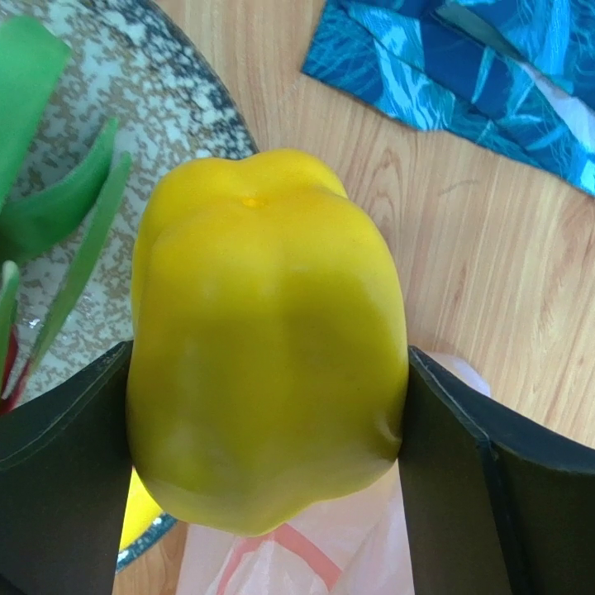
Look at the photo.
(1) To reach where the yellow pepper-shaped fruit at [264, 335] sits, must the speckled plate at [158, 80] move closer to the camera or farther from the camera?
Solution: closer
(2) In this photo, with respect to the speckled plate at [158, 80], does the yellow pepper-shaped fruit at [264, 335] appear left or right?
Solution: right
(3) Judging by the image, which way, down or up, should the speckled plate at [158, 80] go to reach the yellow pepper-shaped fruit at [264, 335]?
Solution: down
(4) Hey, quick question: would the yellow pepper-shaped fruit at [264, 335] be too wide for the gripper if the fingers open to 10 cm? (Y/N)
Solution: N
